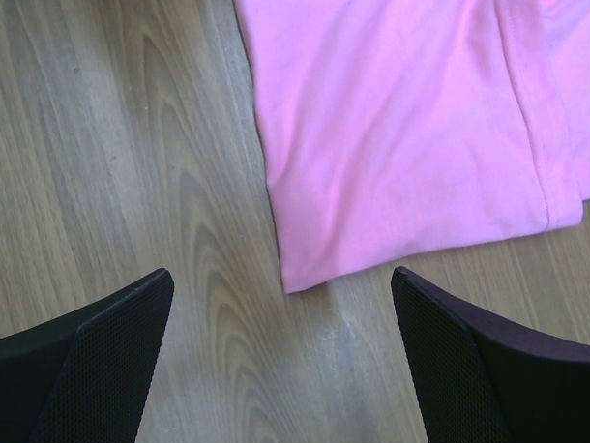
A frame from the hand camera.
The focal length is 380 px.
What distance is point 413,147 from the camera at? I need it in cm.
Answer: 23.9cm
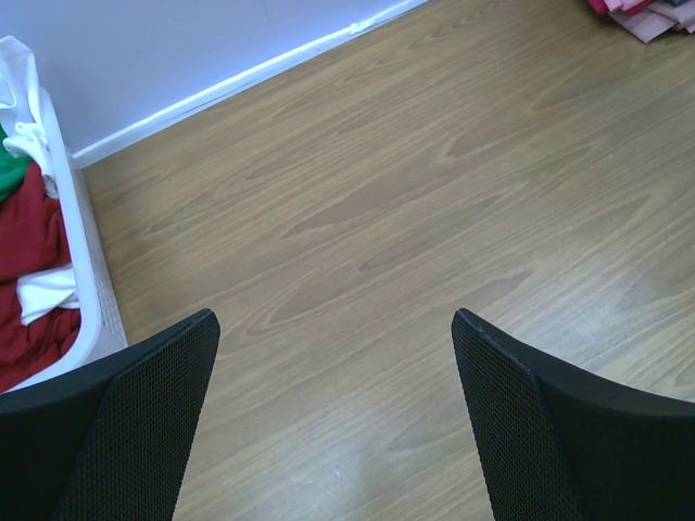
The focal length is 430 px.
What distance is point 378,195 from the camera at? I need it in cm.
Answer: 43.4cm
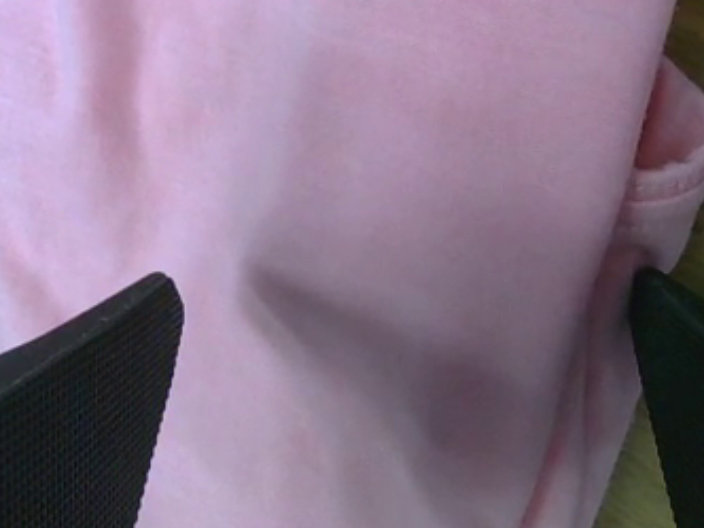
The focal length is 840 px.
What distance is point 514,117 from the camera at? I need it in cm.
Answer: 12.9cm
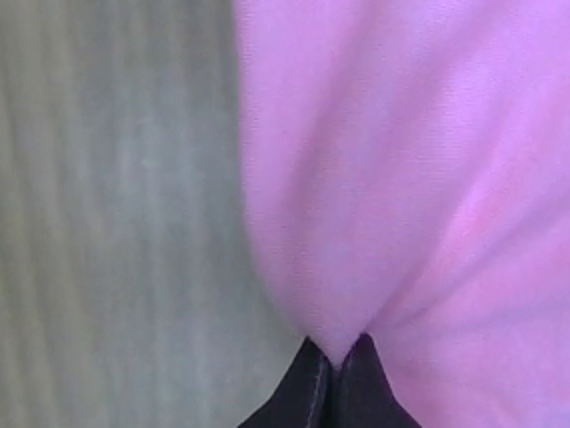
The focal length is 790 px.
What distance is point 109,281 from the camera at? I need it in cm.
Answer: 18.8cm
